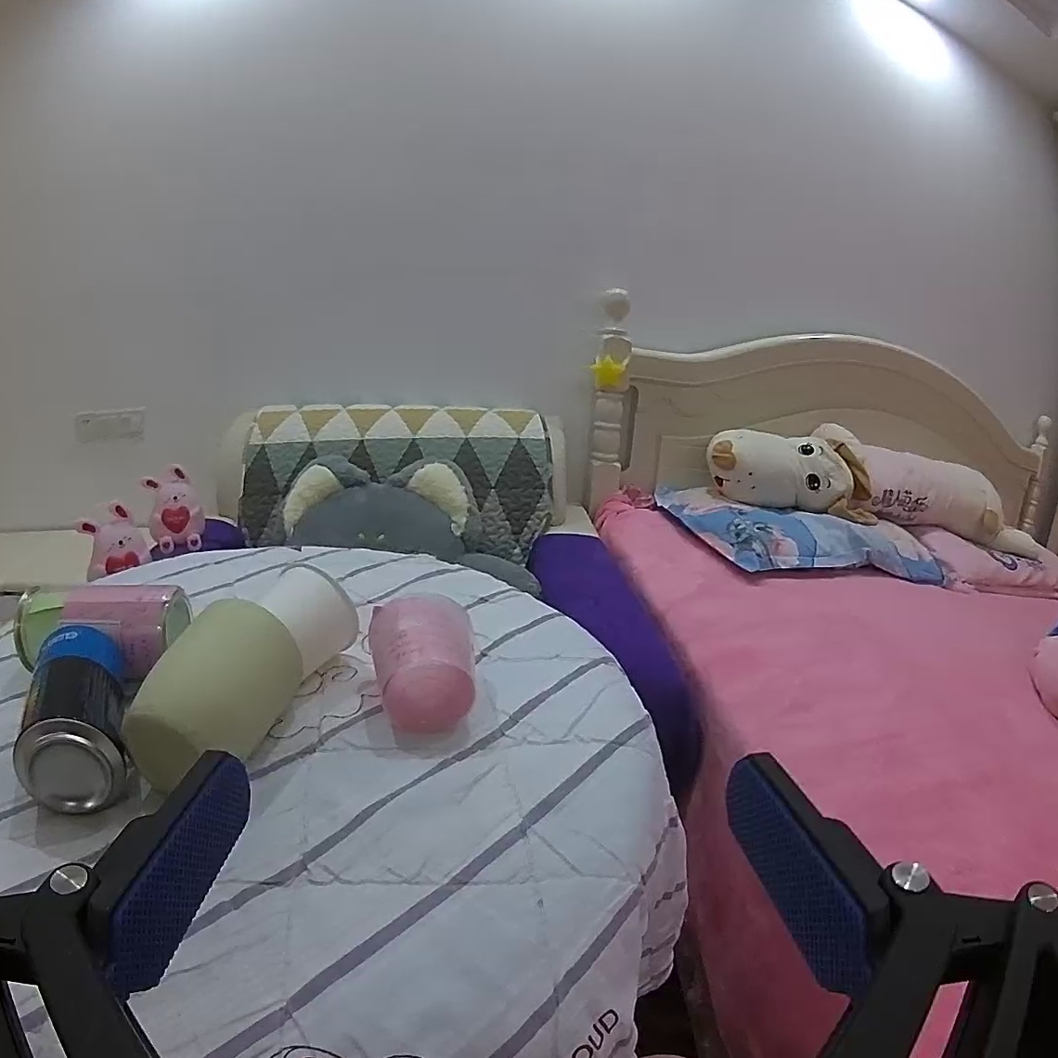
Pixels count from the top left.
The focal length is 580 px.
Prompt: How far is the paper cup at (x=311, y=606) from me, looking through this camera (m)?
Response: about 0.347 m

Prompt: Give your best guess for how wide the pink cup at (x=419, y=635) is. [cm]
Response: about 5.9 cm

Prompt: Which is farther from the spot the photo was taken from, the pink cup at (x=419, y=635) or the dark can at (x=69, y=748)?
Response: the pink cup

